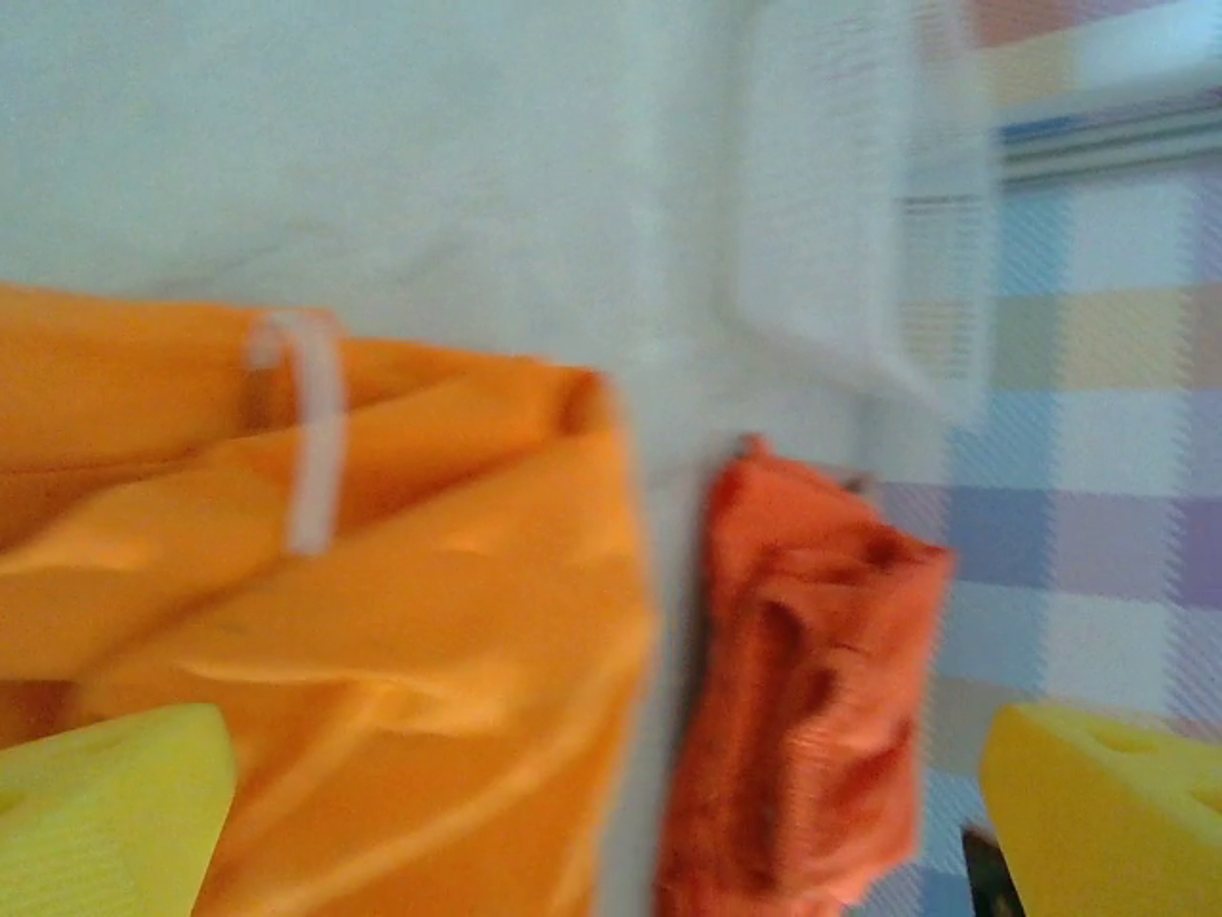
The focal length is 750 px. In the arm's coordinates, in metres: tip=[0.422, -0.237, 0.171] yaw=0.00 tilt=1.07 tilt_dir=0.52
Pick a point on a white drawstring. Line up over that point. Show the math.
White drawstring: pixel (277, 329)
Spot straight below the gripper: (170, 642)
Gap right in the picture ≈ 0.035 m
Gap up in the picture ≈ 0.068 m
Picture right, in the arm's axes = (cos(yaw), sin(yaw)) = (cos(0.00), sin(0.00)) = (1.000, 0.000)
Picture up, in the arm's axes = (-sin(yaw), cos(yaw)) = (0.000, 1.000)
Move = gap right × picture right + gap up × picture up = 0.035 × (1.000, 0.000) + 0.068 × (0.000, 1.000) = (0.035, 0.068) m
Target = tip + move = (0.422, -0.237) + (0.035, 0.068) = (0.457, -0.169) m
Distance to move = √(0.035² + 0.068²) = 0.076 m
Lined up already (within 0.02 m)? 0.076 ≥ 0.02, so no
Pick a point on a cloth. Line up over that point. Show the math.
Cloth: pixel (795, 797)
Spot straight below the gripper: (170, 642)
Gap right in the picture ≈ 0.306 m
Gap up in the picture ≈ -0.143 m
Picture right, in the arm's axes = (cos(yaw), sin(yaw)) = (cos(0.00), sin(0.00)) = (1.000, 0.000)
Picture up, in the arm's axes = (-sin(yaw), cos(yaw)) = (0.000, 1.000)
Move = gap right × picture right + gap up × picture up = 0.306 × (1.000, 0.000) + (-0.143) × (0.000, 1.000) = (0.306, -0.143) m
Target = tip + move = (0.422, -0.237) + (0.306, -0.143) = (0.728, -0.380) m
Distance to move = √(0.306² + (-0.143)²) = 0.338 m
Lined up already (within 0.02 m)? 0.338 ≥ 0.02, so no
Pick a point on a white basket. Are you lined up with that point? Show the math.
White basket: pixel (867, 205)
Spot straight below the gripper: (170, 642)
Gap right in the picture ≈ 0.309 m
Gap up in the picture ≈ 0.161 m
Picture right, in the arm's axes = (cos(yaw), sin(yaw)) = (cos(0.00), sin(0.00)) = (1.000, 0.000)
Picture up, in the arm's axes = (-sin(yaw), cos(yaw)) = (0.000, 1.000)
Move = gap right × picture right + gap up × picture up = 0.309 × (1.000, 0.000) + 0.161 × (0.000, 1.000) = (0.309, 0.161) m
Target = tip + move = (0.422, -0.237) + (0.309, 0.161) = (0.731, -0.076) m
Distance to move = √(0.309² + 0.161²) = 0.348 m
Lined up (within 0.02 m)? 0.348 ≥ 0.02, so no
